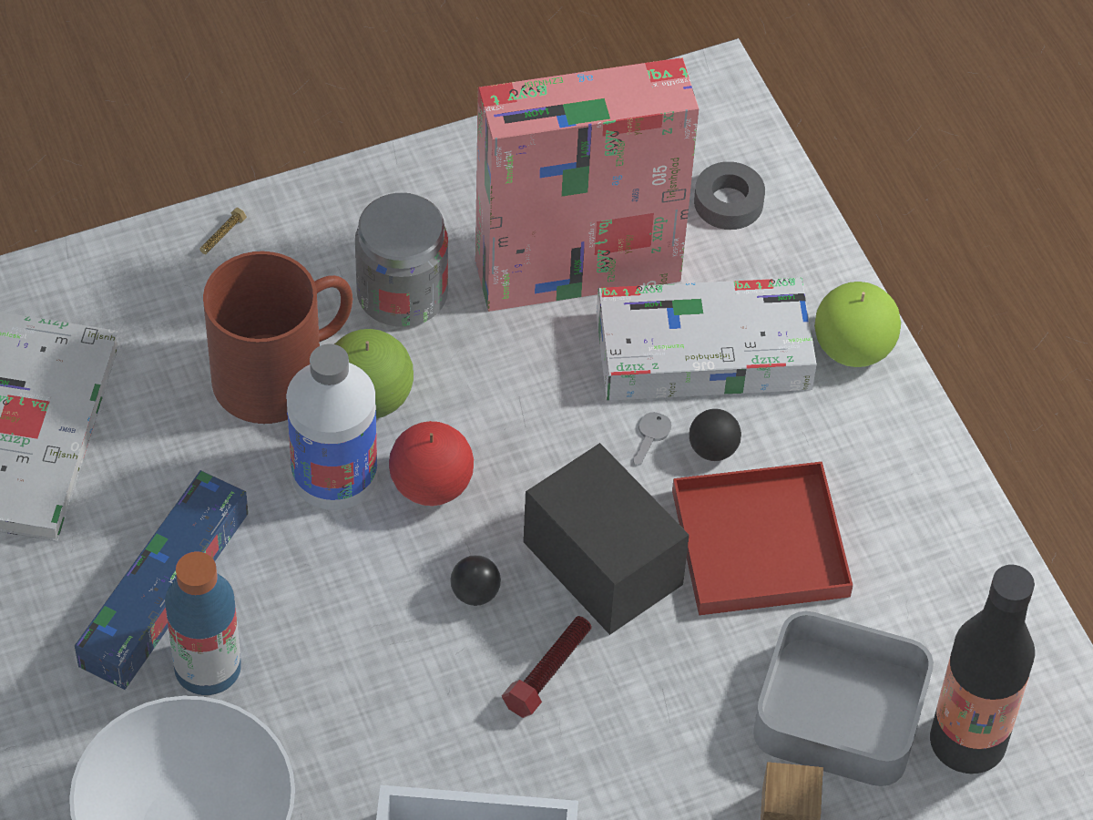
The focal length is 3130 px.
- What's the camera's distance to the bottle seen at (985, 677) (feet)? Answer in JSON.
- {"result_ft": 7.5}
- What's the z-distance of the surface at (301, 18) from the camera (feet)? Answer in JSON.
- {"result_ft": 12.8}
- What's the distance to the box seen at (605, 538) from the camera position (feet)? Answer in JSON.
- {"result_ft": 8.0}
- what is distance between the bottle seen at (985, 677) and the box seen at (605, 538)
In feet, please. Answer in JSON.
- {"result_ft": 1.1}
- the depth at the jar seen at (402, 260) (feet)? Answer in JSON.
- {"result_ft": 8.4}
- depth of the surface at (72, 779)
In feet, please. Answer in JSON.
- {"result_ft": 7.6}
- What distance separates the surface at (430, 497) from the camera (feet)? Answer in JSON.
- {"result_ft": 8.2}
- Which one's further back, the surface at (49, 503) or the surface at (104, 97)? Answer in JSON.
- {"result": "surface at (104, 97)"}
